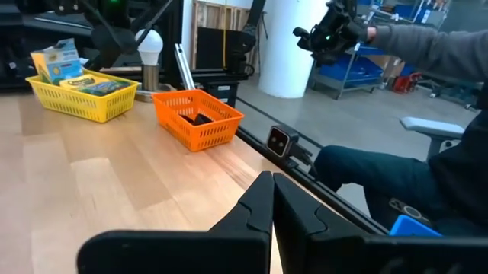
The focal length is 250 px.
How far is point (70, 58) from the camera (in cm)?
48.0
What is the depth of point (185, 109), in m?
0.532
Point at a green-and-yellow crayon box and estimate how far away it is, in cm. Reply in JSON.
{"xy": [56, 60], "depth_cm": 46.0}
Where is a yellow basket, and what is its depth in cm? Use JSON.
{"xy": [97, 109], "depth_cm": 45.9}
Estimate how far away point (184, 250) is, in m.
0.036
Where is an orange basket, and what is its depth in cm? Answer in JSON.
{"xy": [188, 103], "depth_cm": 53.4}
